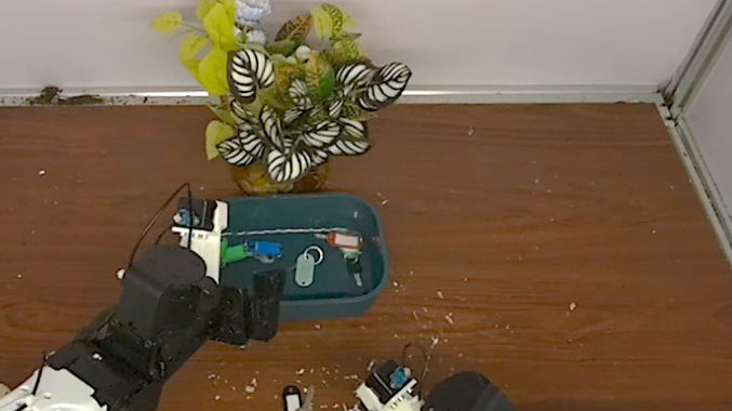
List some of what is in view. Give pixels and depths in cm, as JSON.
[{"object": "black tag key", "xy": [297, 407], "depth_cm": 91.3}]
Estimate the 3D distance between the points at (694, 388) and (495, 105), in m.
0.502
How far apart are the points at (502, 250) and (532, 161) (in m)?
0.172
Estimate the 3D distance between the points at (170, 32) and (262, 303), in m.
0.410
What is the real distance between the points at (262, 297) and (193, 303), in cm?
11.7
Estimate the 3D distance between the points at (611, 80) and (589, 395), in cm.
56.5
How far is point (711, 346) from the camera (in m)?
0.969
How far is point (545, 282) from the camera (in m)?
1.024
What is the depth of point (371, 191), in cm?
112.1
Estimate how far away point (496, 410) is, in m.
0.664
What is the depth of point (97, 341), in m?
0.684
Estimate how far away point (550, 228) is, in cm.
108.3
